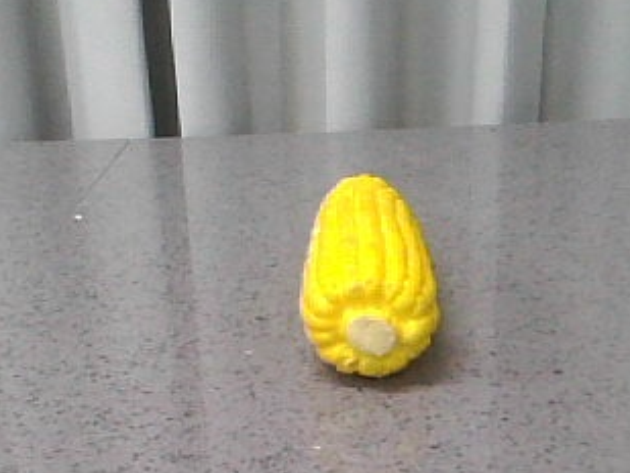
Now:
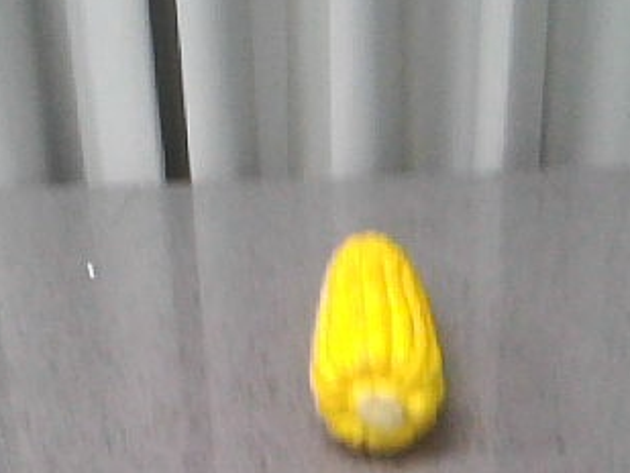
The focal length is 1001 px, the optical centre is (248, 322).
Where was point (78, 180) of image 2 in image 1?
[66, 137]
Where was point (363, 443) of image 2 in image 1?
[354, 367]
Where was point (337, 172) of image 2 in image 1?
[331, 128]
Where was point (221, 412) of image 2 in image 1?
[209, 344]
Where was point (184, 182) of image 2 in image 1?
[174, 138]
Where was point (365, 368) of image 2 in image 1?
[357, 288]
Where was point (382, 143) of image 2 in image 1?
[376, 96]
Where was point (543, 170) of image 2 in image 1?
[542, 124]
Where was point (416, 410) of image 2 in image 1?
[409, 333]
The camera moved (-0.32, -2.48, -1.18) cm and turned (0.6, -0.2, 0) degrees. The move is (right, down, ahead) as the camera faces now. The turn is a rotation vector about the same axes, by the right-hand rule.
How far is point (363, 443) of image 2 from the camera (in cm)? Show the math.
Match in image 1: (354, 367)
Lens distortion: small
Without the rotation = (354, 367) rotated by (-0.6, 0.2, 0) degrees = (358, 378)
Disparity in y = 378 - 443 = -65 px
Pixels from centre = 378 - 322 = 56 px
Depth = (focal length * move down - pixels from centre * move ahead) / disparity = (1001 * (-2.48) - 56 * (-1.18)) / (-65) = (-2482.48 - (-66.08)) / (-65) = -2416.4 / (-65) = 37.2 cm
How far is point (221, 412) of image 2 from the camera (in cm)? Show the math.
Match in image 1: (209, 344)
Lens distortion: small
Without the rotation = (209, 344) rotated by (-0.6, 0.2, 0) degrees = (212, 354)
Disparity in y = 354 - 412 = -58 px
Pixels from centre = 354 - 322 = 32 px
Depth = (focal length * move down - pixels from centre * move ahead) / disparity = (1001 * (-2.48) - 32 * (-1.18)) / (-58) = (-2482.48 - (-37.76)) / (-58) = -2444.72 / (-58) = 42.2 cm
